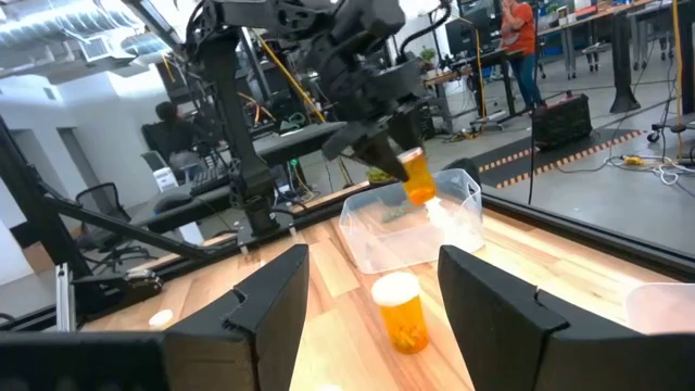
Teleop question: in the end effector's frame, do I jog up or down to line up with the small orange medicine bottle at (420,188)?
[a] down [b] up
a

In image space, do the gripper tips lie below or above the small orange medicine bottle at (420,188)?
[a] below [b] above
a

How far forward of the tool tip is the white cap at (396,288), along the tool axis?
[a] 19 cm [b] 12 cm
a

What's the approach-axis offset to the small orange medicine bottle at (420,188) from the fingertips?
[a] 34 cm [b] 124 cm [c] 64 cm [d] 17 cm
a

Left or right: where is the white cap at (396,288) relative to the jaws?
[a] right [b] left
a

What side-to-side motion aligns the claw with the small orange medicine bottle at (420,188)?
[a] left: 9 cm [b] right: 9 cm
b

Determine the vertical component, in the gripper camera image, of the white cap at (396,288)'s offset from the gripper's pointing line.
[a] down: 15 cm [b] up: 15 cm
a

